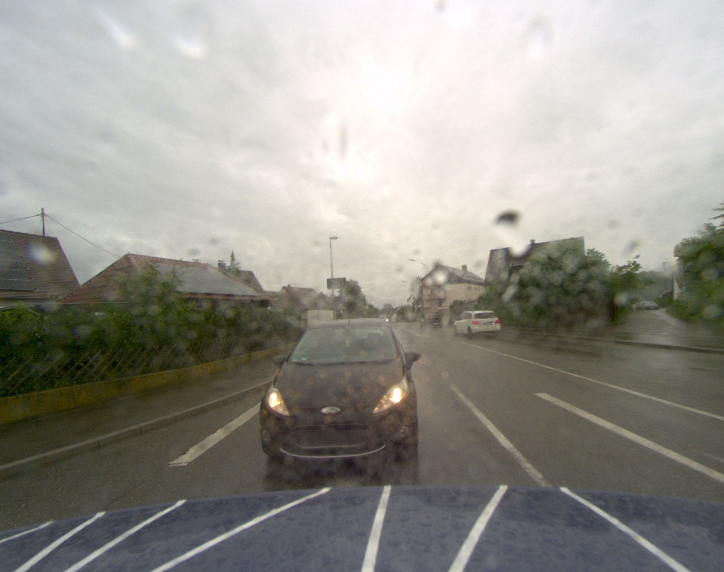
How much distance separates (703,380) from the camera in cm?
667

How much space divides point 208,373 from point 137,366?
1.66 meters

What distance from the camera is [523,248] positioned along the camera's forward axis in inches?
1558

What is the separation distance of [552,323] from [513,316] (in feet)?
11.8

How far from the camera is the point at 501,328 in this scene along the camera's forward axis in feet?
58.5

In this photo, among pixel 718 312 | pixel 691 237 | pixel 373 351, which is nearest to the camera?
pixel 373 351

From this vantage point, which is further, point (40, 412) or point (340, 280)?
point (340, 280)

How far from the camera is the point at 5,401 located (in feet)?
19.3

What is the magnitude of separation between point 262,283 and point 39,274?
3196 centimetres

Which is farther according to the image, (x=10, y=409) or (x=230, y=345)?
(x=230, y=345)

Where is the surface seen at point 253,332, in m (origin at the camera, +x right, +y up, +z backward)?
(-3.58, -1.61, -11.87)

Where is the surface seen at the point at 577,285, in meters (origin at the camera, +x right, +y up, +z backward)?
(13.02, 0.00, -19.70)

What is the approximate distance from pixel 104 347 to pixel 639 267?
45967 mm

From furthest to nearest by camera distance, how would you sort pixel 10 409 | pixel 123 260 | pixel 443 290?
pixel 443 290
pixel 123 260
pixel 10 409

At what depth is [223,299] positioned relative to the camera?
715 inches

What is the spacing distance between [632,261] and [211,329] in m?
44.0

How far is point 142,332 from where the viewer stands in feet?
25.0

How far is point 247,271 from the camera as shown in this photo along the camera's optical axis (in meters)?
56.6

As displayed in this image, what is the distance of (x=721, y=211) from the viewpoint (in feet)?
55.1

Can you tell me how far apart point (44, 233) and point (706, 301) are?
42.1 metres

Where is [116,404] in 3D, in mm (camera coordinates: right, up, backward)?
(-4618, -2275, -6774)

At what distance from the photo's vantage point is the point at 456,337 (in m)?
21.0

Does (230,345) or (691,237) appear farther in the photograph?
(691,237)
